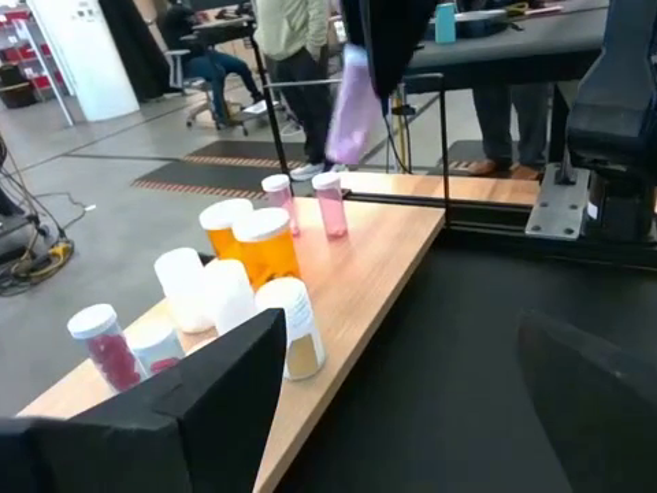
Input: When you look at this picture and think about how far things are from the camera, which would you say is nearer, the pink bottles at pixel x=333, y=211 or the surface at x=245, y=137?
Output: the pink bottles at pixel x=333, y=211
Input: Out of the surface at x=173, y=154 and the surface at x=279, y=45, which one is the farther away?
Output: the surface at x=173, y=154
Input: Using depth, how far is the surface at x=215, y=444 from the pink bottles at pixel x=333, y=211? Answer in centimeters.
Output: 37.0 cm
